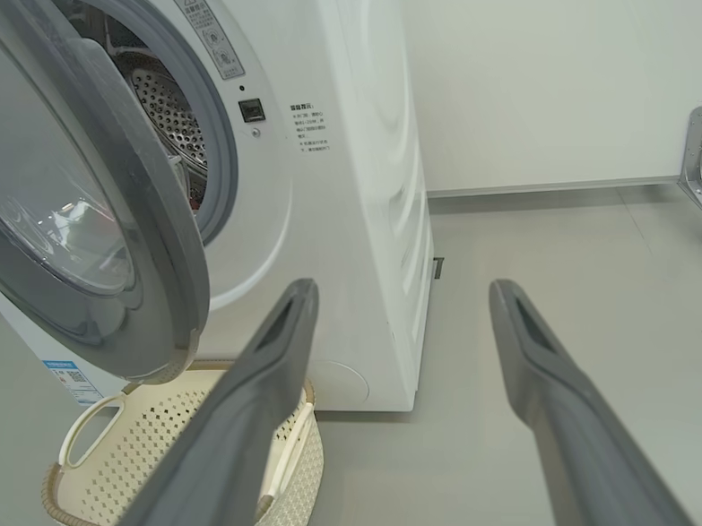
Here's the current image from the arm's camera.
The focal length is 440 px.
camera depth of the point at column 696, row 343 (cm)	59.9
the point at column 163, row 358 observed depth (cm)	38.7
the point at column 560, row 163 depth (cm)	94.2
estimated depth of the point at column 97, row 290 (cm)	50.9
line length the point at column 472, row 457 to the point at column 696, row 343 (cm)	38.7
the point at column 418, row 104 z-depth (cm)	95.2
